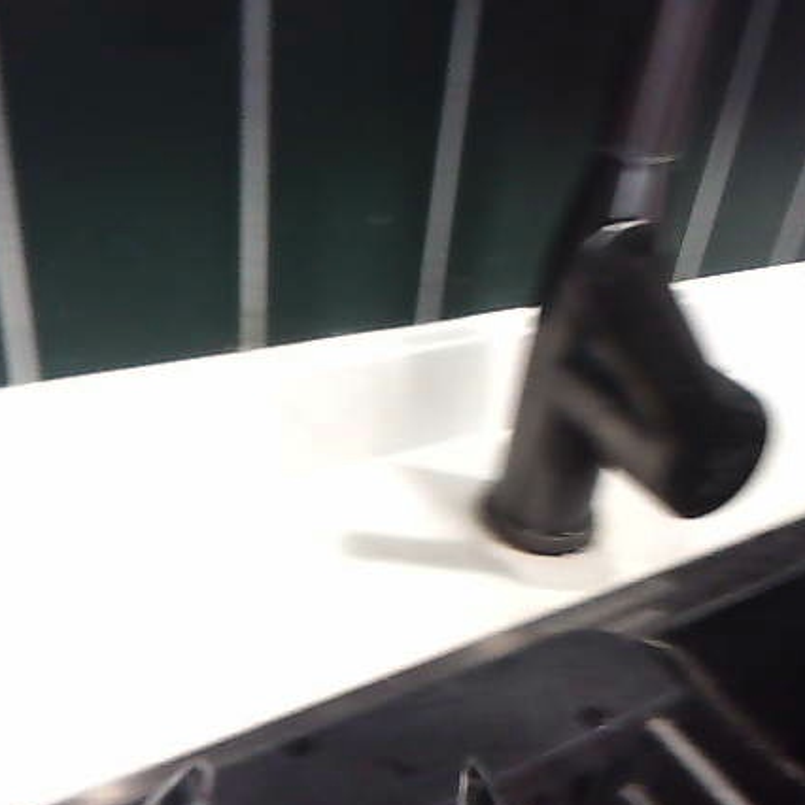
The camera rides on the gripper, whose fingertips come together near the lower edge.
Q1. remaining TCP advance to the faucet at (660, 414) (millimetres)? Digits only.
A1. 142

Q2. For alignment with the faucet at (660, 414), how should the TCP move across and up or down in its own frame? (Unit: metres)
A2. right: 0.073, down: 0.022

